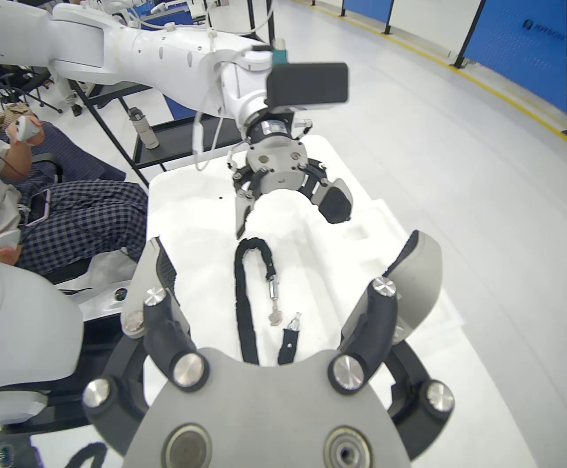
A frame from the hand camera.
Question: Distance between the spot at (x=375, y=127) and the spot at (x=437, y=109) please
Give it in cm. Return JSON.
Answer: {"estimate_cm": 66.8}

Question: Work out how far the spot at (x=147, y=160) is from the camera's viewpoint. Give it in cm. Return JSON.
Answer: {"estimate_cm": 107.9}

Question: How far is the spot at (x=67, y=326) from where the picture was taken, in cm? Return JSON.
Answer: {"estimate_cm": 36.6}

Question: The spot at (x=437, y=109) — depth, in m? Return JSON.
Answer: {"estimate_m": 1.775}

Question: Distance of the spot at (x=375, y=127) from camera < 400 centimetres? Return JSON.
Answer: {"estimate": true}

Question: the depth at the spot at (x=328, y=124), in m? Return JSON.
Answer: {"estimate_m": 1.774}

